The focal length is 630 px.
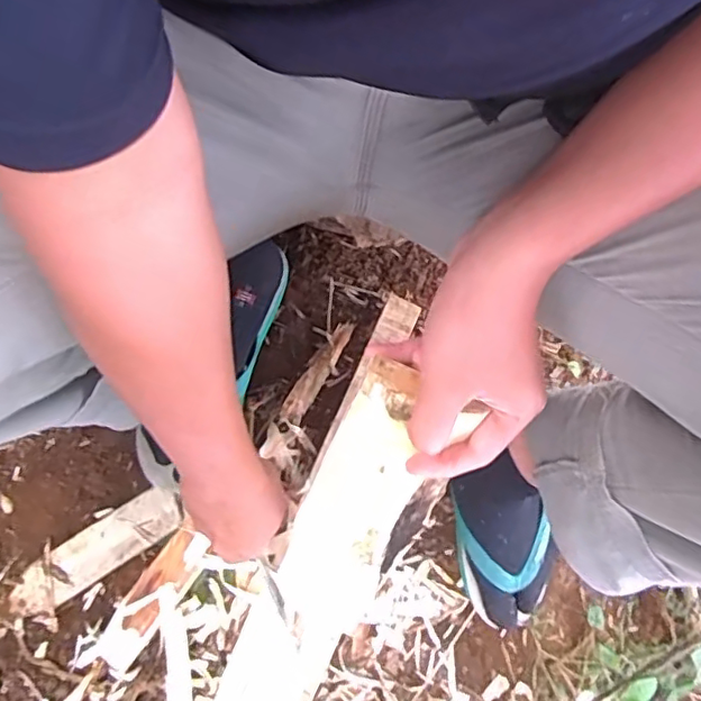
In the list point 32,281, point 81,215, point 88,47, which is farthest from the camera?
point 32,281

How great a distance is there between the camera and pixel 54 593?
61.3 cm

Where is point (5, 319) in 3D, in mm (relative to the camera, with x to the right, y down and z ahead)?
(-175, -16, 322)

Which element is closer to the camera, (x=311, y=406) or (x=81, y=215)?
(x=81, y=215)

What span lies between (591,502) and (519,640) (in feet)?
0.878

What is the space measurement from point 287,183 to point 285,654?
0.437m

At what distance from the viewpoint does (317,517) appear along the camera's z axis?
49.3 centimetres

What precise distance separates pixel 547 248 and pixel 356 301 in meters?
0.357

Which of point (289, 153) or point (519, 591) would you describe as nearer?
point (289, 153)

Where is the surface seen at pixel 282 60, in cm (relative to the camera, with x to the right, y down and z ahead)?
(-3.3, -14.0, 30.5)

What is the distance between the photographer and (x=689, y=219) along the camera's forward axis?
0.304 m

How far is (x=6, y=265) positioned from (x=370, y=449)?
226 mm

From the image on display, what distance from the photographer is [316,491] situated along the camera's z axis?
466mm

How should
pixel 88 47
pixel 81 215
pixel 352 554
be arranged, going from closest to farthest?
pixel 88 47 < pixel 81 215 < pixel 352 554

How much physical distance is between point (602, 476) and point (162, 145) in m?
0.354

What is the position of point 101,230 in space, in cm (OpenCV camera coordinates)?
(-10.4, -5.0, 26.5)

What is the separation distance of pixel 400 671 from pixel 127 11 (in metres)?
0.606

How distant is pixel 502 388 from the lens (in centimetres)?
33.0

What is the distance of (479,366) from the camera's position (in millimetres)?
322

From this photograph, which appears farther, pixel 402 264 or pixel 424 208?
pixel 402 264

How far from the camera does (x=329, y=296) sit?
64.5 cm

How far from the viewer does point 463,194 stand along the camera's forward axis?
0.376 m

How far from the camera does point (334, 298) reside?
64.7 centimetres
